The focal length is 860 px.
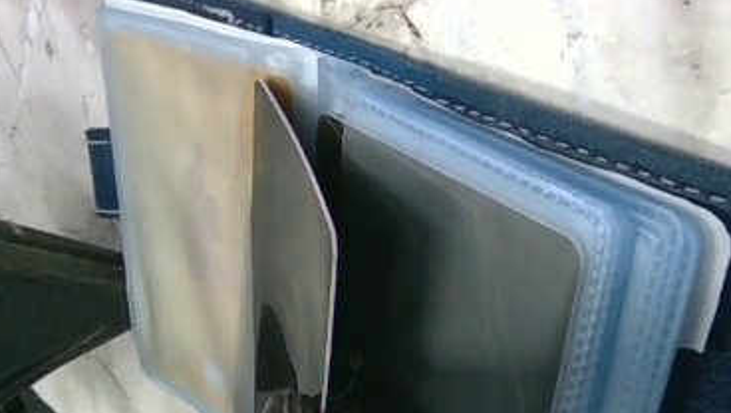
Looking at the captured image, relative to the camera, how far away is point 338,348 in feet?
0.487

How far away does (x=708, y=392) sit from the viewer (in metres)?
0.100

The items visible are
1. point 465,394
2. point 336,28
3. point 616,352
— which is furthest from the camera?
point 336,28

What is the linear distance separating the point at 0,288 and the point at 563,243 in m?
0.149

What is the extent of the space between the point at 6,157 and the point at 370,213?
22.2cm

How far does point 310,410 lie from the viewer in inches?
5.17

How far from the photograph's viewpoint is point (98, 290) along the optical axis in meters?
0.208

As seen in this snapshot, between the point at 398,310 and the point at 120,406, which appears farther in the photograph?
the point at 120,406

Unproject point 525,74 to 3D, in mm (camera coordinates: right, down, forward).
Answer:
(21, -17, 117)

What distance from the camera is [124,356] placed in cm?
26.3

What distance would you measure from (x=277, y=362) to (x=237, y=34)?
60 millimetres

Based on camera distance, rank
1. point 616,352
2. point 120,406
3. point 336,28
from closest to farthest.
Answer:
point 616,352 → point 336,28 → point 120,406

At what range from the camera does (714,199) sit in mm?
96

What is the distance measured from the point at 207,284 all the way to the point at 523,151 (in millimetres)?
93

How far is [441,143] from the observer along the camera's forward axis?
119 millimetres

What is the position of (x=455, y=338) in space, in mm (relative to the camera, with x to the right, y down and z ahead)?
(13, 19, 123)

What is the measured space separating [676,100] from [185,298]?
0.123 meters

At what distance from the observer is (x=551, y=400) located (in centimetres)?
10.8

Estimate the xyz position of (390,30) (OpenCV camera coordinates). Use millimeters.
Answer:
(4, -27, 136)

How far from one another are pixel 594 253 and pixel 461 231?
23 millimetres

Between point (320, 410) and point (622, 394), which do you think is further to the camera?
point (320, 410)

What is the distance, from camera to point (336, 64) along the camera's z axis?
14.2 cm

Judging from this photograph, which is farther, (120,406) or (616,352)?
(120,406)
